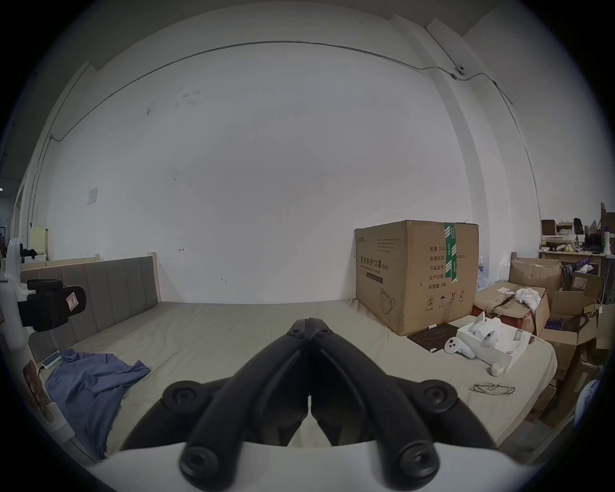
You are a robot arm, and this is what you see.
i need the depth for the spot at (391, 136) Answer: 1.3 metres
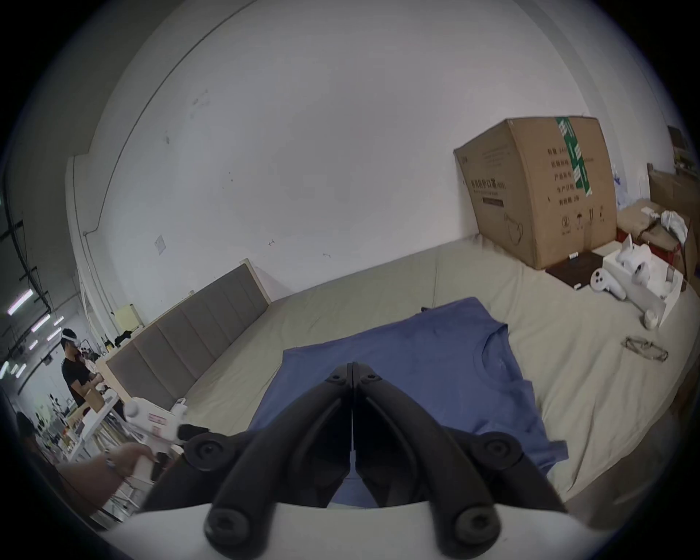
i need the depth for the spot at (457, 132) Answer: 0.8 metres
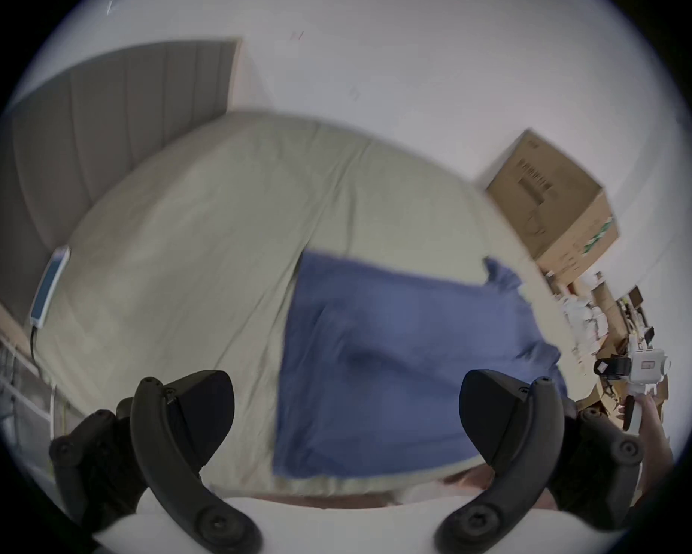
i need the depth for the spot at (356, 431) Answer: 0.2 metres
